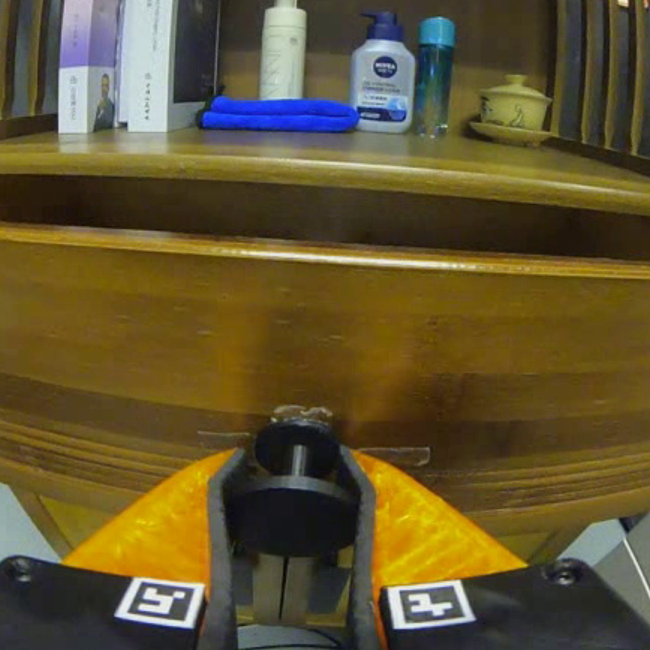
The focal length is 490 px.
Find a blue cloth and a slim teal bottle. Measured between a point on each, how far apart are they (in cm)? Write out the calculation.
Blue cloth: pixel (264, 108), depth ≈ 39.9 cm
Slim teal bottle: pixel (436, 29), depth ≈ 42.2 cm
Difference across the image ≈ 19.9 cm
Depth difference = 42.2 - 39.9 = 2.3 cm
Distance = √(difference across the image² + depth difference²) = √(19.9² + 2.3²) = 20.0 cm
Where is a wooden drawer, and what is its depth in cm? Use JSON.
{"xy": [63, 325], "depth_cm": 14.6}
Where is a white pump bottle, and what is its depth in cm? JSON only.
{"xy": [283, 29], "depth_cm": 42.6}
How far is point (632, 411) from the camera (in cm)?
14.5
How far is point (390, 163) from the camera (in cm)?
24.2
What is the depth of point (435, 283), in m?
0.131
